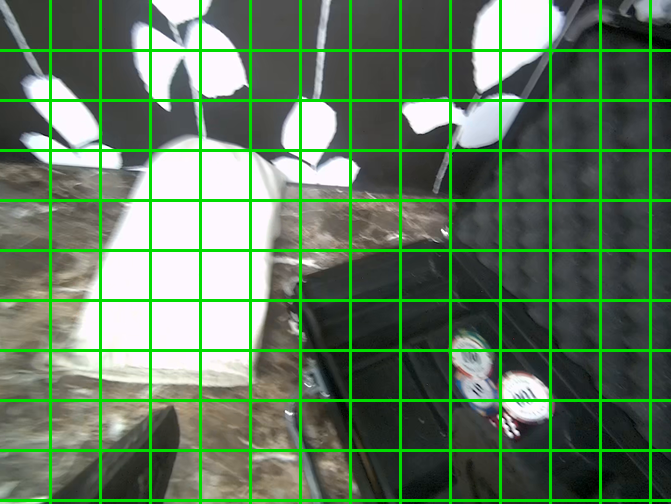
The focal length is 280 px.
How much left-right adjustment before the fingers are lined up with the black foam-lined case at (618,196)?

right: 0.233m

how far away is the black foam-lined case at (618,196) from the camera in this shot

0.214m

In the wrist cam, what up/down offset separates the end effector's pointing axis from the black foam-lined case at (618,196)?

up: 0.032m

